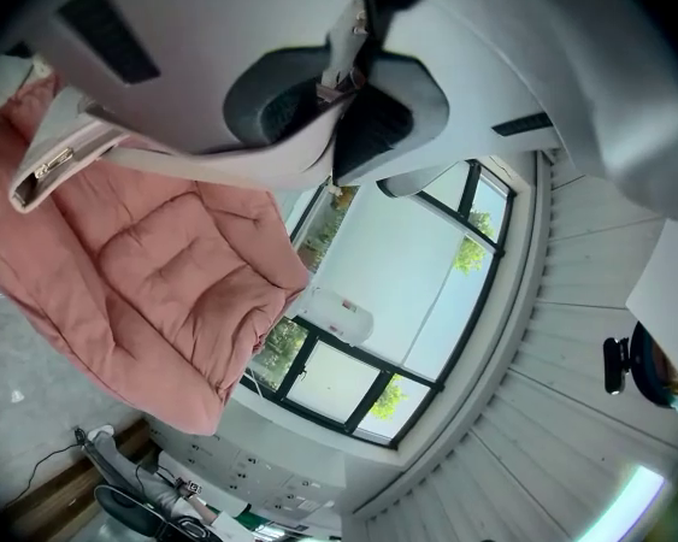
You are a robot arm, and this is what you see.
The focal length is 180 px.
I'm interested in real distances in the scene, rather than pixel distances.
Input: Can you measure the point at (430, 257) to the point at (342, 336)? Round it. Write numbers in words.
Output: One hundred twenty-nine centimetres.
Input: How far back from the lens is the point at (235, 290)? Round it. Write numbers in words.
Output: Fifty-three centimetres.
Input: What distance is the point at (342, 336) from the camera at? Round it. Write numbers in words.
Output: One hundred twenty-two centimetres.
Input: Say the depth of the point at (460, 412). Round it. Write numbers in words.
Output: One hundred forty centimetres.
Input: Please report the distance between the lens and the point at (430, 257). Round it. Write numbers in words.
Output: One hundred eighty-four centimetres.
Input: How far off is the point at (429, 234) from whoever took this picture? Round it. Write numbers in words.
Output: One hundred eighty-six centimetres.
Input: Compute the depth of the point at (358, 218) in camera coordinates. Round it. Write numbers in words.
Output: One hundred eighty-seven centimetres.
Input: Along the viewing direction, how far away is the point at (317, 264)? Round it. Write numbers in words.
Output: One hundred ninety-one centimetres.
